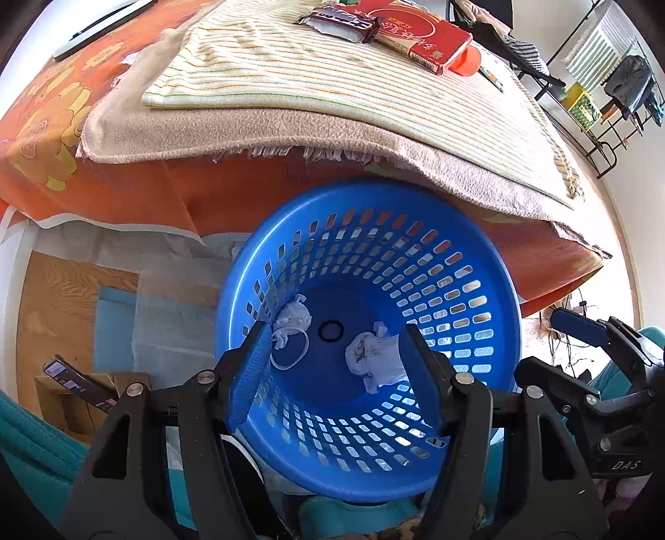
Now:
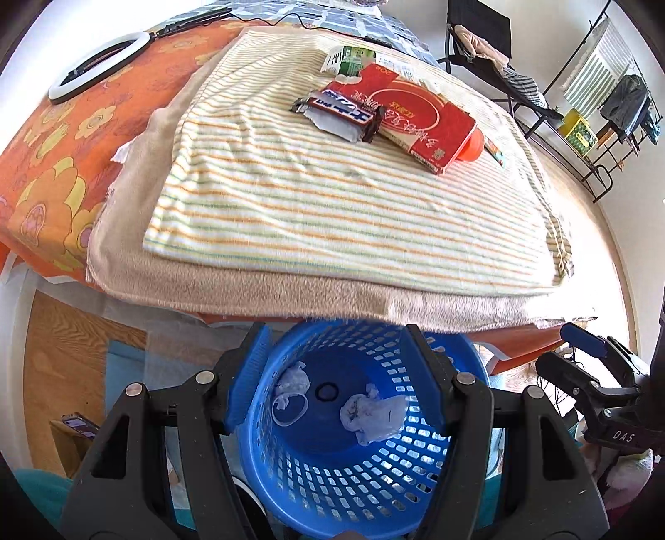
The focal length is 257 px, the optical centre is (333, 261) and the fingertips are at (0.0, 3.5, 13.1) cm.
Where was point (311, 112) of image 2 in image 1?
[313, 22]
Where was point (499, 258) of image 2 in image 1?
[509, 151]
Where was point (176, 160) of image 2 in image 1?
[184, 47]
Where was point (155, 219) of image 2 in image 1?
[158, 81]
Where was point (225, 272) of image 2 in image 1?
[223, 111]
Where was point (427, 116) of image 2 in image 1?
[424, 28]
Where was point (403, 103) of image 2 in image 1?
[400, 18]
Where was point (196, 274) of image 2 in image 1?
[192, 117]
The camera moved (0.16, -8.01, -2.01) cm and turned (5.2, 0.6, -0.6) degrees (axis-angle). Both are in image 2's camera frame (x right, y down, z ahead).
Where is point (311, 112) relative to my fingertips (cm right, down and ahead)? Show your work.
Same point in image 1: (313, 22)
Lens distortion: too large to triangulate
Depth ~ 20.6 cm
Right of the camera ~ -2.0 cm
Down from the camera ~ -13.7 cm
From the fingertips = (right, down, depth) - fingertips = (-2.0, -13.7, 20.6) - (0.0, 3.5, 13.1) = (-2.0, -17.2, 7.5) cm
If I closed now, would that point be between the fingertips? no
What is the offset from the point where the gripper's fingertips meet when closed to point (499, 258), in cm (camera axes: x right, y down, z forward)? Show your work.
Same point in image 1: (509, 151)
Lens distortion: too large to triangulate
Depth ~ 20.8 cm
Right of the camera ~ 15.9 cm
Down from the camera ~ -0.3 cm
From the fingertips = (right, down, depth) - fingertips = (15.9, -0.3, 20.8) - (0.0, 3.5, 13.1) = (15.9, -3.8, 7.7) cm
If I closed now, would that point be between the fingertips? no
